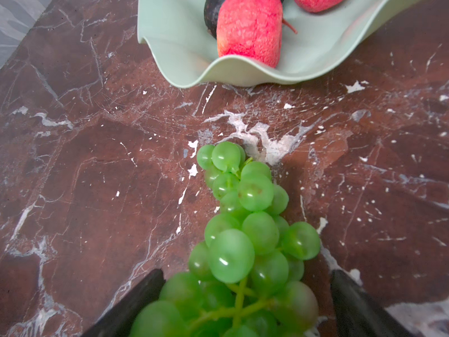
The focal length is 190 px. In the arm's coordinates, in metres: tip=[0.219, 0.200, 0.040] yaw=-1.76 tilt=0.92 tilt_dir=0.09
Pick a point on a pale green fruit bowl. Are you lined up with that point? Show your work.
Pale green fruit bowl: pixel (171, 28)
Going straight down, the gripper lands at: (259, 273)
Error right in the picture ~ -0.057 m
Error up in the picture ~ 0.181 m
Picture right, in the arm's axes = (cos(yaw), sin(yaw)) = (cos(-1.76), sin(-1.76)) = (-0.188, -0.982)
Picture up, in the arm's axes = (-sin(yaw), cos(yaw)) = (0.982, -0.188)
Move = error right * picture right + error up * picture up = -0.057 * (-0.188, -0.982) + 0.181 * (0.982, -0.188) = (0.188, 0.022) m
Goal = tip + move = (0.219, 0.200) + (0.188, 0.022) = (0.407, 0.222) m
Distance to move = sqrt(0.188**2 + 0.022**2) = 0.189 m
Lined up (within 0.02 m)? 0.189 >= 0.02, so no
